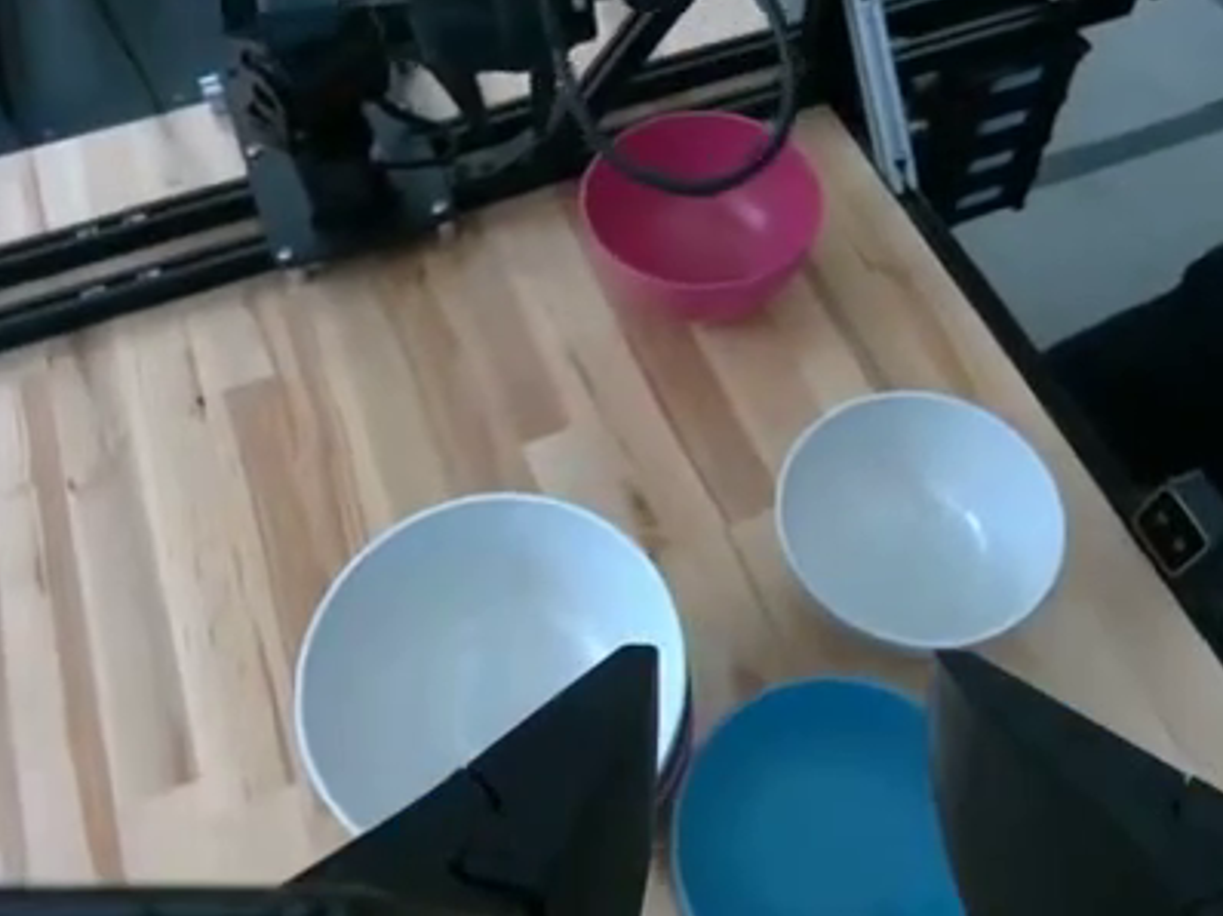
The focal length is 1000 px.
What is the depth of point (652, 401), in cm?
64.9
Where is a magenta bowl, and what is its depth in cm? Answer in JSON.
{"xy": [702, 256], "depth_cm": 68.9}
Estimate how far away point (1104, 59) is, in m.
2.196
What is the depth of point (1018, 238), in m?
1.928
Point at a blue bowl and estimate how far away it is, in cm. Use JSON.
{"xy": [818, 896], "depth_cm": 49.0}
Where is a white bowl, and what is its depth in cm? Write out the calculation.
Pixel: (920, 521)
Edges: (778, 521), (1064, 521)
Apparent span = 1064 - 778 = 286 px
True span ≈ 15.1 cm
Depth = focal length × true span / apparent span = 1000 × 15.1 / 286 = 52.8 cm
